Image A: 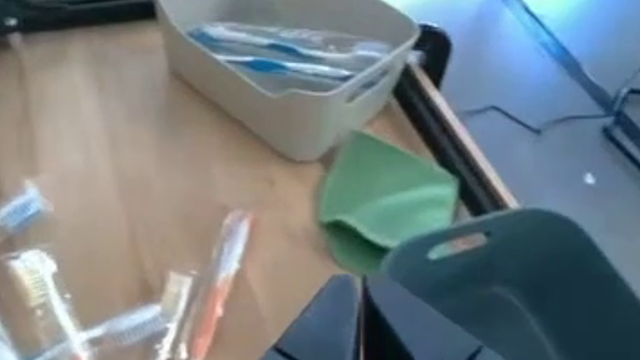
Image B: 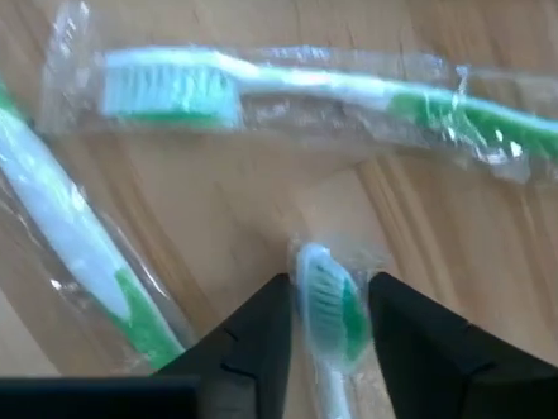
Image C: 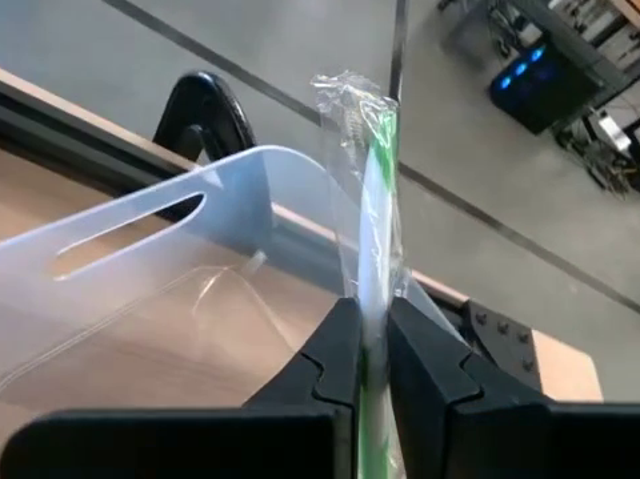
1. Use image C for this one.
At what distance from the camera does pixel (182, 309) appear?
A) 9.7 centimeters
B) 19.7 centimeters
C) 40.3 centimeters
B) 19.7 centimeters
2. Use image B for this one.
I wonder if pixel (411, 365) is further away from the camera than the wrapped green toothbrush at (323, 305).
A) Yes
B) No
B) No
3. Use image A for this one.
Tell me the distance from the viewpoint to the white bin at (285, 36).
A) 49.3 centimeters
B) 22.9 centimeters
A) 49.3 centimeters
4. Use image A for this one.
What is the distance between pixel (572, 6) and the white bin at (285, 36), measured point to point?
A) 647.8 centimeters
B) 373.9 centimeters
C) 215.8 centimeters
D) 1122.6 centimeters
C) 215.8 centimeters
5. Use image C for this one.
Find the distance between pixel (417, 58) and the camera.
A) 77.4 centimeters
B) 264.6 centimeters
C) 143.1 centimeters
B) 264.6 centimeters
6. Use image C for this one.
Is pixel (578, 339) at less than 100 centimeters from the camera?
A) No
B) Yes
A) No
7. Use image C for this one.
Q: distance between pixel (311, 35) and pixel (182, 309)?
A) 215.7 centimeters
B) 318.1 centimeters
A) 215.7 centimeters
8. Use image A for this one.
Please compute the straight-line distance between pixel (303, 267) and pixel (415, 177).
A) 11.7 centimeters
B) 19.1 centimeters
A) 11.7 centimeters
